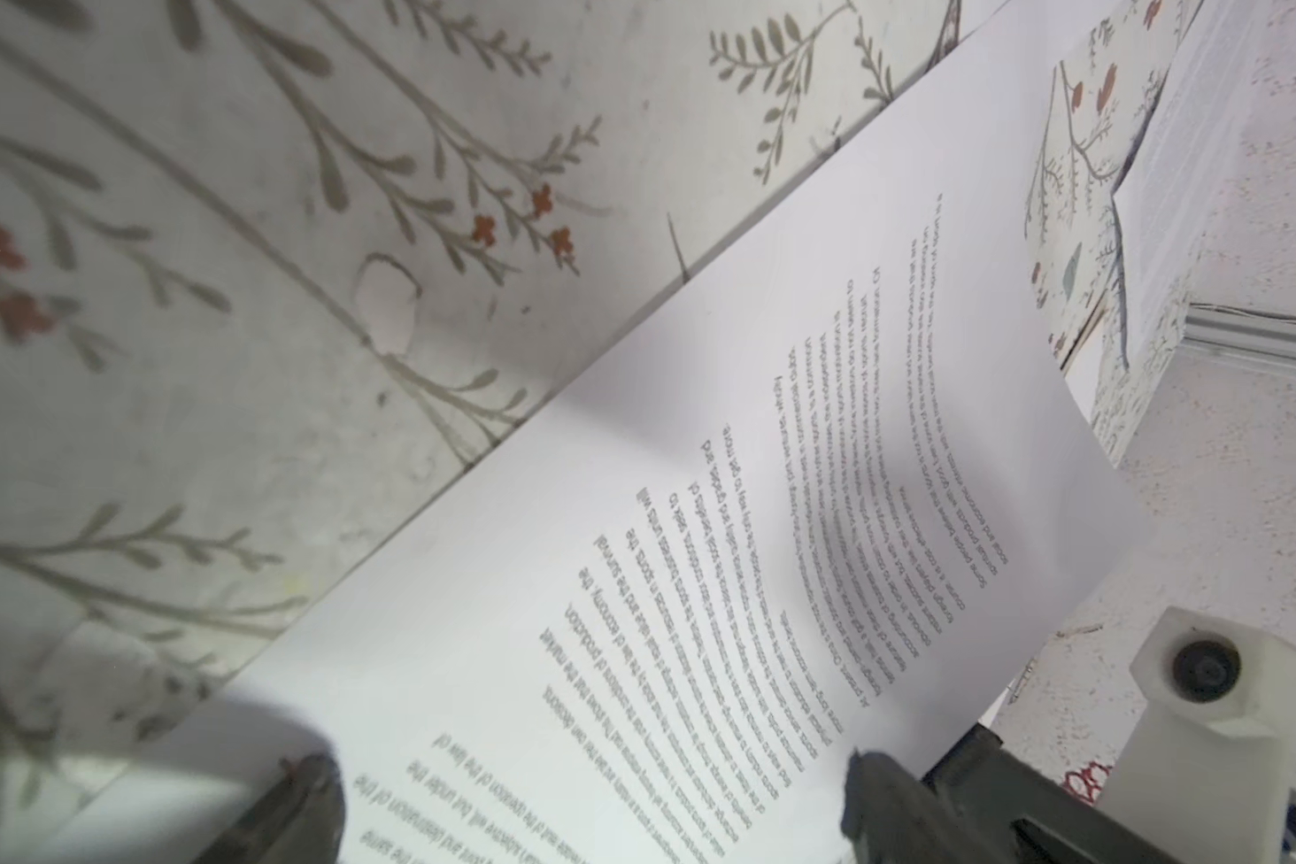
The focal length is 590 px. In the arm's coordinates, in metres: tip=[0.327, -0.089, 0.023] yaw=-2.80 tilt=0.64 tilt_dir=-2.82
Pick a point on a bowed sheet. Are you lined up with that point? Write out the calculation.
Bowed sheet: pixel (768, 565)
Spot straight below the gripper: (517, 683)
Error right in the image ≈ 0.076 m
Error up in the image ≈ -0.010 m (as if seen from straight overhead; perspective puts the point's pixel above the landing spot)
Image right, in the arm's axes = (cos(yaw), sin(yaw)) = (cos(-2.80), sin(-2.80)) = (-0.942, -0.335)
Image up, in the arm's axes = (-sin(yaw), cos(yaw)) = (0.335, -0.942)
Move = error right × image right + error up × image up = 0.076 × (-0.942, -0.335) + (-0.010) × (0.335, -0.942) = (-0.075, -0.016) m
Goal = tip + move = (0.327, -0.089) + (-0.075, -0.016) = (0.252, -0.105) m
Distance to move = √((-0.075)² + (-0.016)²) = 0.077 m
Lined up (within 0.02 m)? 0.077 ≥ 0.02, so no
